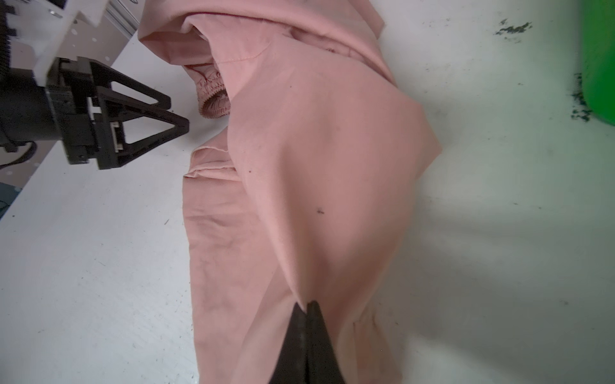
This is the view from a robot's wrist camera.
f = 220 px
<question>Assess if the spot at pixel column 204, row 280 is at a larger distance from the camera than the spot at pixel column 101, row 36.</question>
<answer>Nope.</answer>
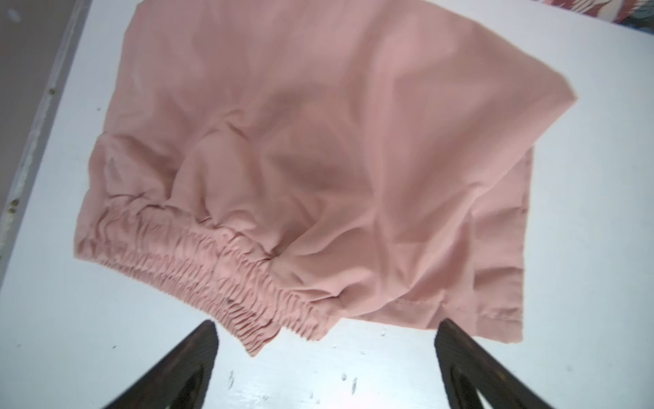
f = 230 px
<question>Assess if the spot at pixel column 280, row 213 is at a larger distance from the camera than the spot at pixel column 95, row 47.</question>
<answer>Nope.</answer>
